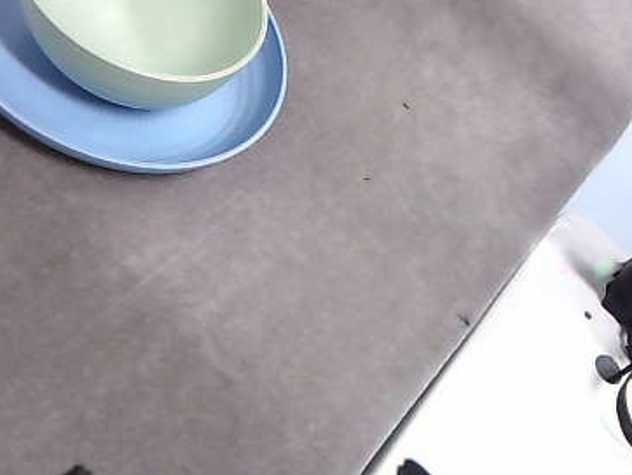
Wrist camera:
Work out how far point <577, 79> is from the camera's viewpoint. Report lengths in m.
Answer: About 0.676 meters.
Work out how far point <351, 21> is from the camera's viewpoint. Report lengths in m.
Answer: About 0.580 meters.
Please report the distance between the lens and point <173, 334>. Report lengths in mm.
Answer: About 386 millimeters.
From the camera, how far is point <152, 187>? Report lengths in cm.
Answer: About 42.7 centimeters.
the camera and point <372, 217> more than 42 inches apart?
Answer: No.
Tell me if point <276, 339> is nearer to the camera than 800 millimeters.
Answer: Yes.
